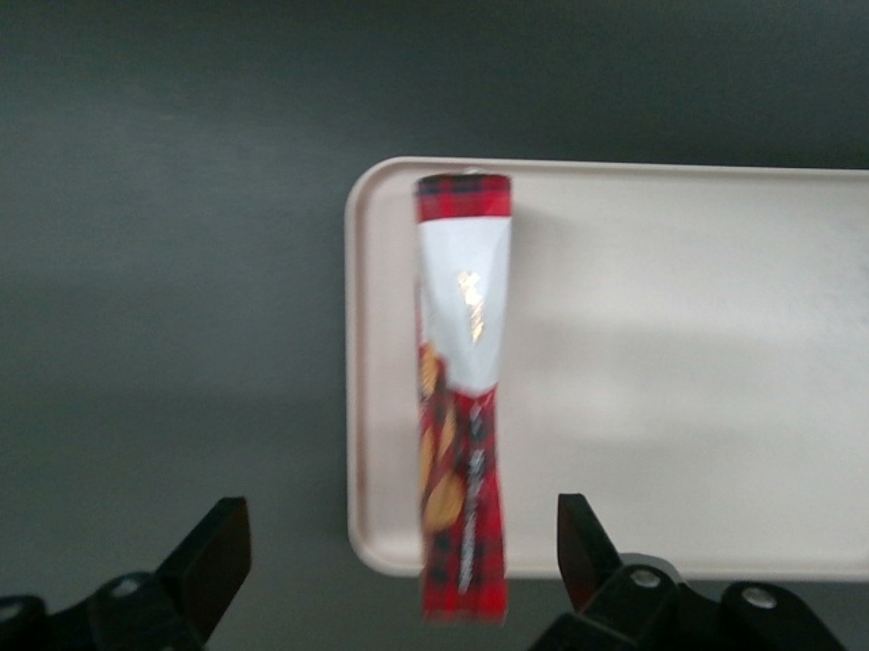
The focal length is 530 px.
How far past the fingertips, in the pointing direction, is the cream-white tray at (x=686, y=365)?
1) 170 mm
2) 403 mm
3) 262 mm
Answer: 1) 170 mm
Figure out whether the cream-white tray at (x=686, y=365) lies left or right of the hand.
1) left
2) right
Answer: 2) right
